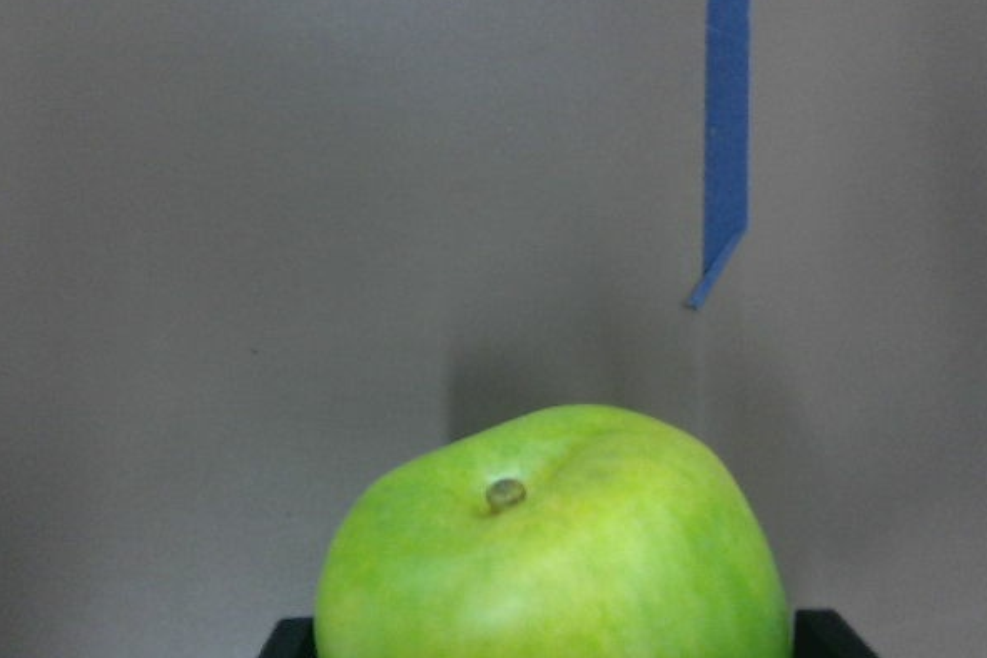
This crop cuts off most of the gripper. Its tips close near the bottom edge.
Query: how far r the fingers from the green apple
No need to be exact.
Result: ~5 cm.
